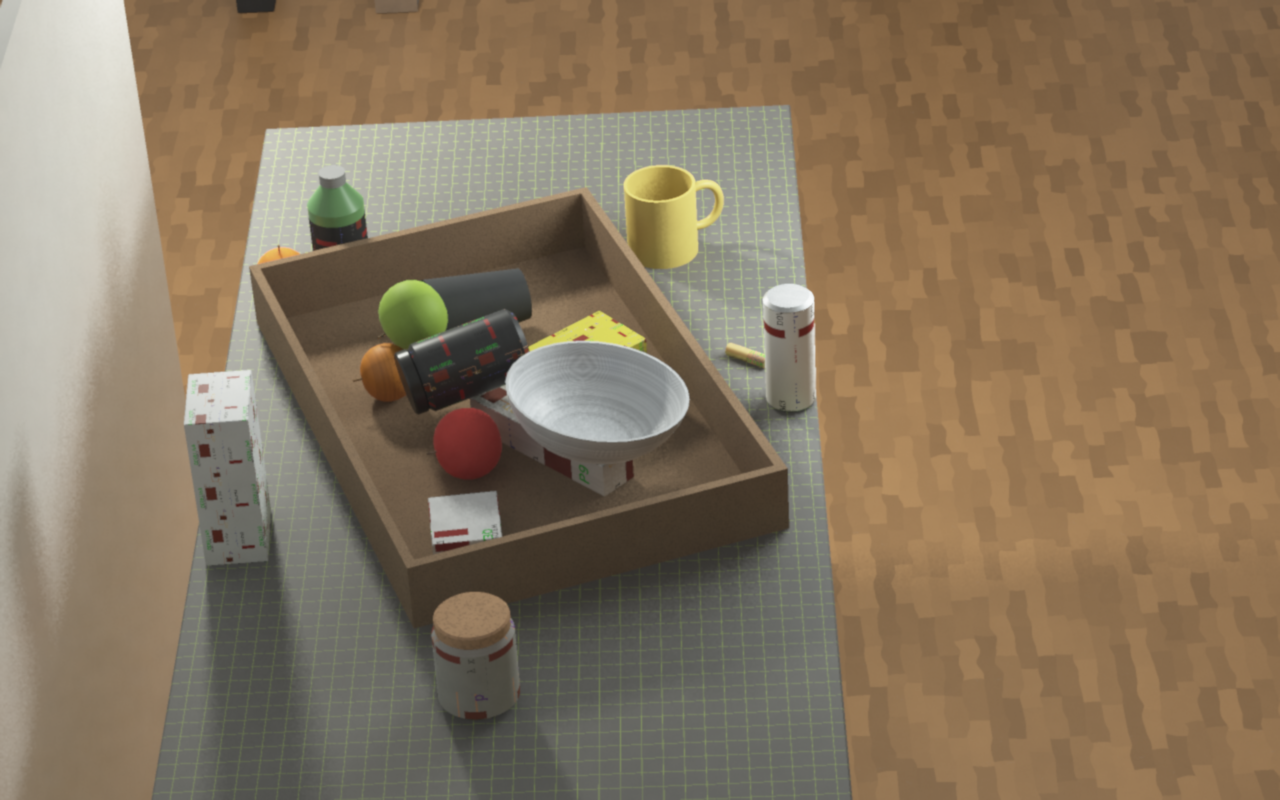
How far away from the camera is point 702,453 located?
11.326 feet

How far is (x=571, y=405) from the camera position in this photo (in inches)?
135.46

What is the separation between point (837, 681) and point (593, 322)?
1.947ft

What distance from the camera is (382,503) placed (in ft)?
10.78

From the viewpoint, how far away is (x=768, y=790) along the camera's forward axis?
9.904ft

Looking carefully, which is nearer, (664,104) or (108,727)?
(108,727)

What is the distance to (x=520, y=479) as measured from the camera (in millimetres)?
3430

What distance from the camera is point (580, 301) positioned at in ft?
12.15

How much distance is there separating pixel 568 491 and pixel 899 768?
0.74m

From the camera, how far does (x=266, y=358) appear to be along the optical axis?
11.961 feet

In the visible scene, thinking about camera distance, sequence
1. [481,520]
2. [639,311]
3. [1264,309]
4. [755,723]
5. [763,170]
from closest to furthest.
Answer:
[755,723]
[481,520]
[639,311]
[763,170]
[1264,309]

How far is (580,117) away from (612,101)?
1251 mm

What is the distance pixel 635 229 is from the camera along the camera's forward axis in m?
3.74

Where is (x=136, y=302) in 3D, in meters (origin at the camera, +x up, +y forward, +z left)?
(0.118, 3.974, 0.608)

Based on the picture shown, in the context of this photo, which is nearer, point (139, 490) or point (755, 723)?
point (755, 723)

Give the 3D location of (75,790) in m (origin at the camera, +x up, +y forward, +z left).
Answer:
(-0.412, 3.472, 0.595)

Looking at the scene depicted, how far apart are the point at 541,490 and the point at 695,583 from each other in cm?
22.6
